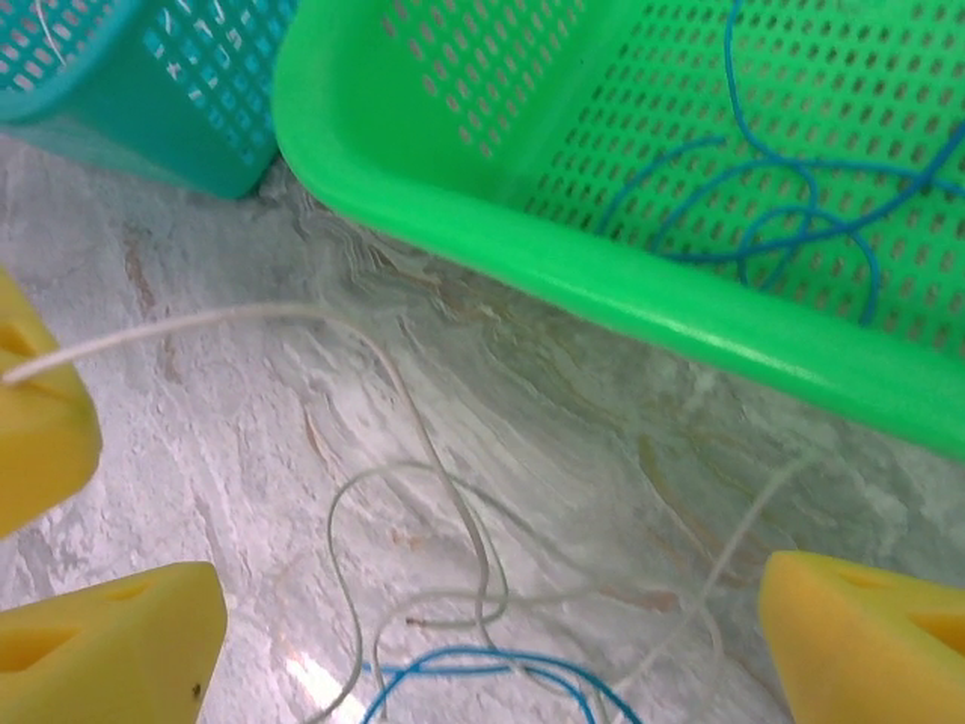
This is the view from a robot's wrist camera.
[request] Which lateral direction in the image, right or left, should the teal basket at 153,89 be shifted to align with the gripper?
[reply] right
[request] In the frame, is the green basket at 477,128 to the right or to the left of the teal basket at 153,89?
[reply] right
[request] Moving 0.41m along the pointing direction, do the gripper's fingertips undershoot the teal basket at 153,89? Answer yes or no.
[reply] no
